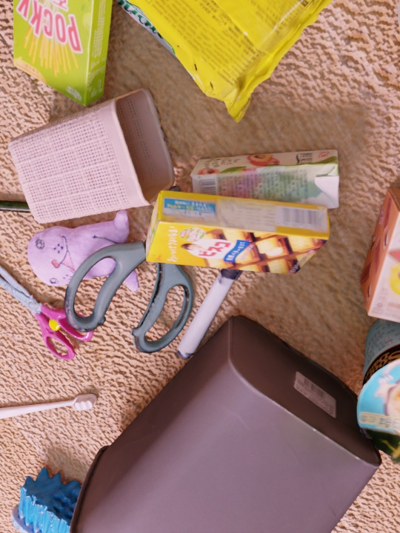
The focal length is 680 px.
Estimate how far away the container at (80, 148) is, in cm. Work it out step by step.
Edges: (21, 190), (166, 142)
True size across the view ~ 13.2 cm
Apparent size = sqrt((166 - 21)**2 + (190 - 142)**2) = 153 px
Depth = focal length * true size / apparent size = 680 * 13.2 / 153 = 58.7 cm
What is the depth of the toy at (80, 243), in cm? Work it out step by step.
Edges: (34, 273), (136, 273)
True size across the view ~ 9.8 cm
Apparent size = 136 - 34 = 102 px
Depth = focal length * true size / apparent size = 680 * 9.8 / 102 = 65.3 cm
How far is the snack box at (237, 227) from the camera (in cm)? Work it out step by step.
Edges: (149, 225), (325, 242)
True size across the view ~ 15.0 cm
Apparent size = sqrt((325 - 149)**2 + (242 - 225)**2) = 177 px
Depth = focal length * true size / apparent size = 680 * 15.0 / 177 = 57.6 cm
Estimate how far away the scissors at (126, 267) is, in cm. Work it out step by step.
Edges: (64, 296), (194, 296)
True size across the view ~ 12.1 cm
Apparent size = 194 - 64 = 130 px
Depth = focal length * true size / apparent size = 680 * 12.1 / 130 = 63.3 cm
